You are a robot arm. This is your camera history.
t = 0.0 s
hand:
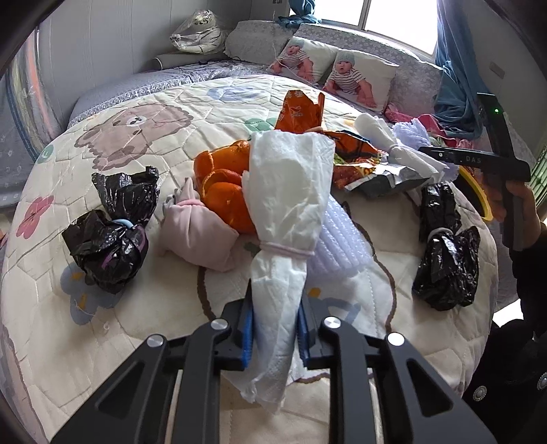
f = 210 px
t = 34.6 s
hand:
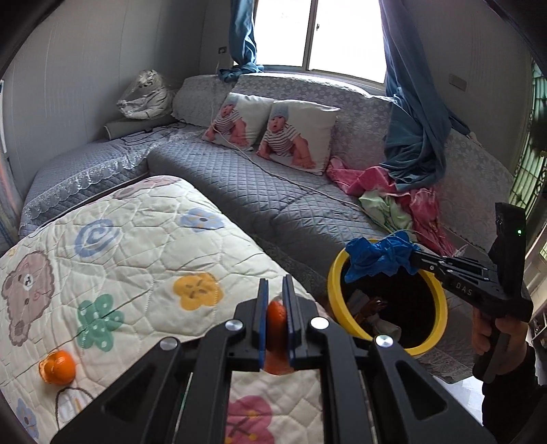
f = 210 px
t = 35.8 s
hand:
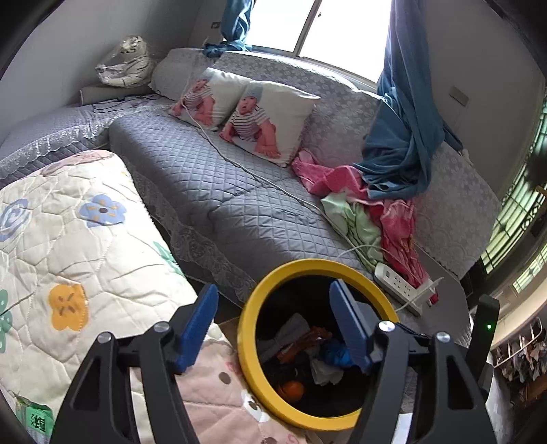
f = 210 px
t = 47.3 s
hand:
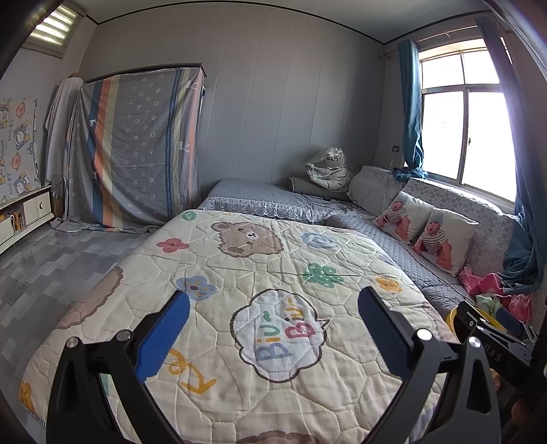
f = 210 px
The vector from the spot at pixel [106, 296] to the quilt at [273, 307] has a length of twelve inches.
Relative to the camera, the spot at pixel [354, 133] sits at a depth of ninety-four inches.
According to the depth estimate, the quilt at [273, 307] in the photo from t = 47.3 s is fourteen inches from the camera.
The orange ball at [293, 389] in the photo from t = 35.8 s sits thirteen inches from the camera.
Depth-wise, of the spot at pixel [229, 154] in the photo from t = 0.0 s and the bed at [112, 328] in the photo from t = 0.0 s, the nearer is the bed at [112, 328] in the photo from t = 0.0 s.
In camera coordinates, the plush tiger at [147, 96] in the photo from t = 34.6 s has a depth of fifty-four inches.
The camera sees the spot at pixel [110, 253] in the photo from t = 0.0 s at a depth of four inches.
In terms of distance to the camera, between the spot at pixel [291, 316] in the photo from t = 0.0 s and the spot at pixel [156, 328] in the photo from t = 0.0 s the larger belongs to the spot at pixel [156, 328] in the photo from t = 0.0 s.
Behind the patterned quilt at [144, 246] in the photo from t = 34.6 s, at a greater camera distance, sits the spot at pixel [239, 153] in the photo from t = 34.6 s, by twenty-nine inches.
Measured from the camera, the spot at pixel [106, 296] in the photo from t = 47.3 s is eleven inches away.
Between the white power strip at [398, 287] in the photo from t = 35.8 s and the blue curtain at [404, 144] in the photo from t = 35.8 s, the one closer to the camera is the white power strip.
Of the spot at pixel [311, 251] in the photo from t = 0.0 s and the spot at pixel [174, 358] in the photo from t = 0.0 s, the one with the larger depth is the spot at pixel [311, 251] in the photo from t = 0.0 s.
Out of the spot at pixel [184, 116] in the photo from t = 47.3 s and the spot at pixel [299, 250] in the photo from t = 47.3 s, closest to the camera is the spot at pixel [299, 250] in the photo from t = 47.3 s.
